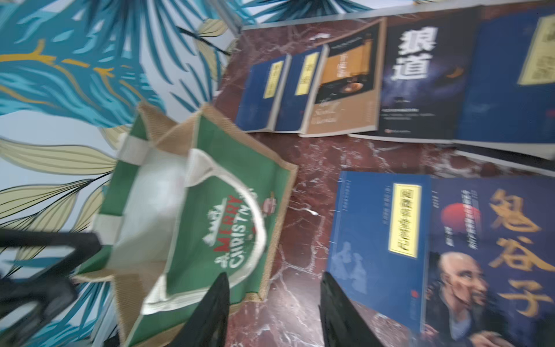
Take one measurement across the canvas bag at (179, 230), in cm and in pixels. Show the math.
Real size: about 29.0 cm
Opposite edges: (102, 204), (272, 261)
Apparent size = sqrt((272 - 102)^2 + (261 - 204)^2) = 179 px
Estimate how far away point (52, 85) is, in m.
0.39
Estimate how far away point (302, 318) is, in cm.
33.0
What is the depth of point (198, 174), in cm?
21.1
